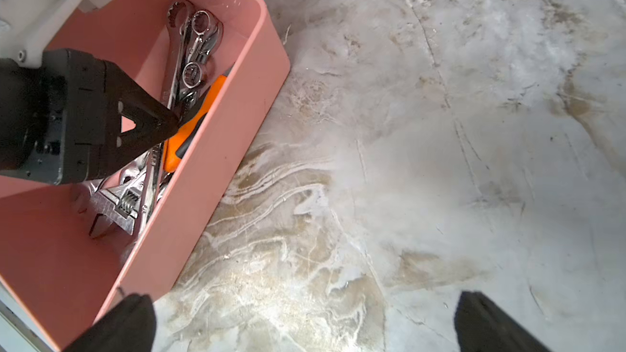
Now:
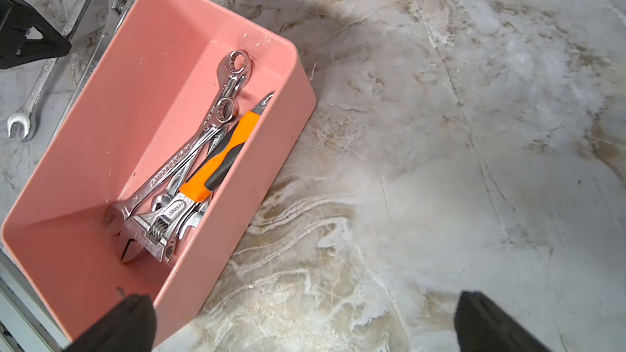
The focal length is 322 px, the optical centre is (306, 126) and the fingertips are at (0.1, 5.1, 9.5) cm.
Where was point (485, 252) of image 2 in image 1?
[460, 211]
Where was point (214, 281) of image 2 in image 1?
[188, 254]
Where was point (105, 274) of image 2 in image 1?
[73, 252]
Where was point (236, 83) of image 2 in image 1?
[202, 46]
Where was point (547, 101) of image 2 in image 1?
[522, 59]
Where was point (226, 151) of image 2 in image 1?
[197, 119]
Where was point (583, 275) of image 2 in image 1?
[553, 229]
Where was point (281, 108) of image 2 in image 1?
[250, 68]
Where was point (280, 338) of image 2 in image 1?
[258, 306]
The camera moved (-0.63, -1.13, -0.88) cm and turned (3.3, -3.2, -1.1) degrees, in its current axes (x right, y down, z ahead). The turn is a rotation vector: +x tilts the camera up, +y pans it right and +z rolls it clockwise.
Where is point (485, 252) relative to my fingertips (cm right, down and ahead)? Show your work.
In image 1: (460, 211)
Lens distortion: small, but non-square pixels can throw off triangulation
Depth by eye ≈ 22.1 cm
Right of the camera ≈ 12.3 cm
Down from the camera ≈ 8.1 cm
Offset = (right, down, depth) - fingertips = (12.3, 8.1, 22.1) - (0.1, 5.1, 9.5) = (12.2, 3.0, 12.6) cm
Between the fingers? no
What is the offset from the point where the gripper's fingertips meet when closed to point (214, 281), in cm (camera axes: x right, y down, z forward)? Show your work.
In image 1: (188, 254)
Lens distortion: small
Without the rotation = (188, 254) rotated by (-3.3, 3.2, 1.1) degrees = (203, 271)
Shift in x = 203 - 214 = -11 px
Pixels from centre = 203 - 306 = -103 px
Depth = (focal length × move right - pixels from centre × move ahead) / shift = (322 × (-0.63) - (-103) × (-0.88)) / (-11) = (-202.86 - 90.64) / (-11) = -293.5 / (-11) = 26.7 cm
Right of the camera ≈ -7.7 cm
Down from the camera ≈ 12.0 cm
Offset = (right, down, depth) - fingertips = (-7.7, 12.0, 26.7) - (0.1, 5.1, 9.5) = (-7.8, 6.9, 17.2) cm
Between the fingers? no
